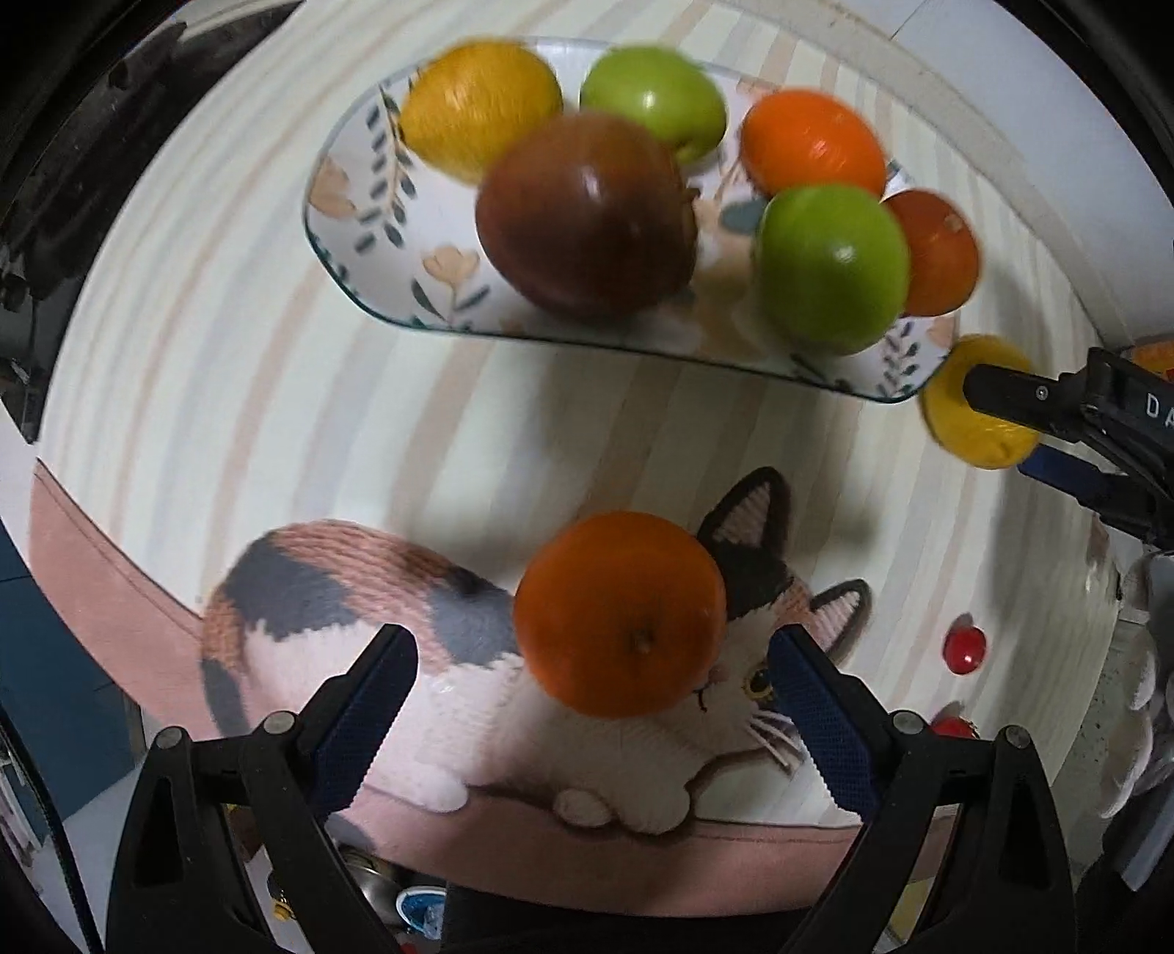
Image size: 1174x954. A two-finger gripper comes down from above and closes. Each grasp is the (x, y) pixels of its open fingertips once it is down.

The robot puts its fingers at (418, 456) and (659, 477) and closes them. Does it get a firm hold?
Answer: No

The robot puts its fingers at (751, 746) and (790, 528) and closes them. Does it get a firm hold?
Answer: No

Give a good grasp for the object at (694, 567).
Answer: [[503, 670], [724, 532]]

